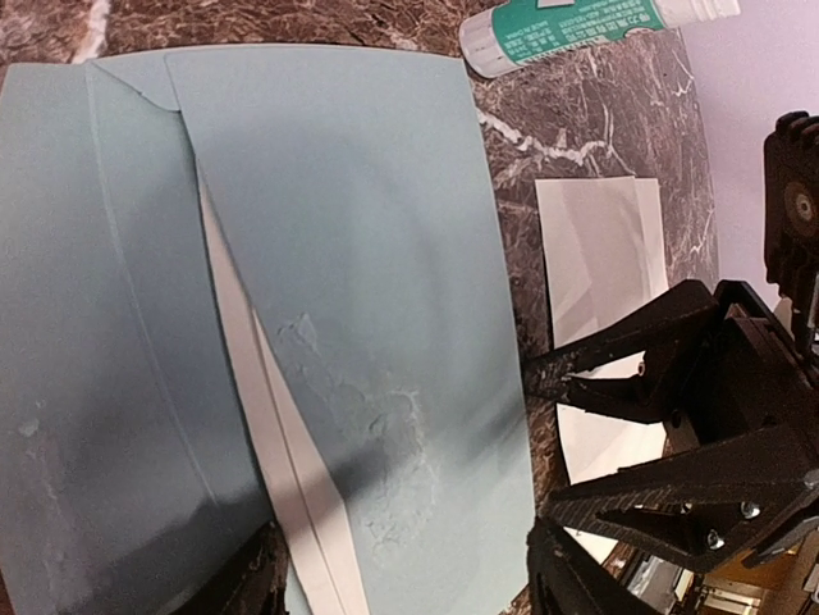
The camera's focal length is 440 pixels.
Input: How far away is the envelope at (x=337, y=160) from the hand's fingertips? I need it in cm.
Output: ~9.1 centimetres
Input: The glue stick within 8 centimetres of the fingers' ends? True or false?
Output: False
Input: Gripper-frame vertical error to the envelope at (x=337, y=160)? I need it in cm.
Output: Up 7.8 centimetres
